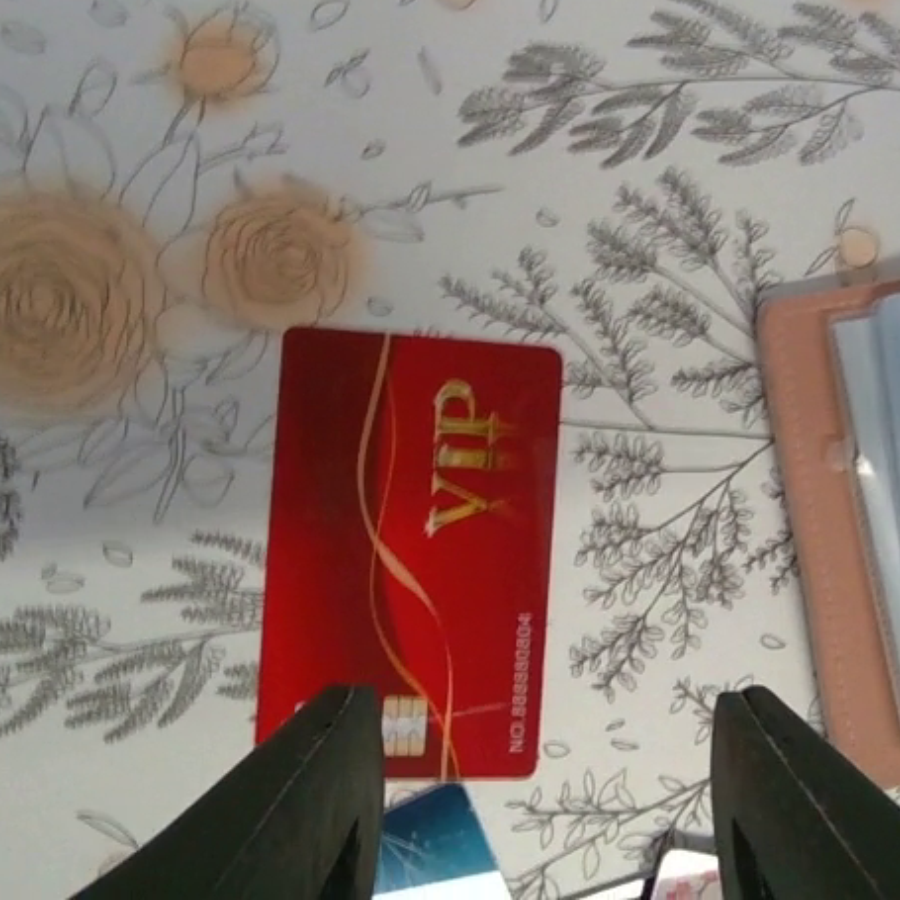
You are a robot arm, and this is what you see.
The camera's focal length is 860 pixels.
Q1. Would driving the gripper straight ahead bring it within 1 centimeter of the red card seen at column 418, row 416? Write 1 for yes and 0 for no.
A1. 0

Q2. In a straight line, is the blue VIP card seen at column 436, row 851 more than 4 centimeters from where the gripper's fingertips are? Write 1 for yes and 0 for no.
A2. 1

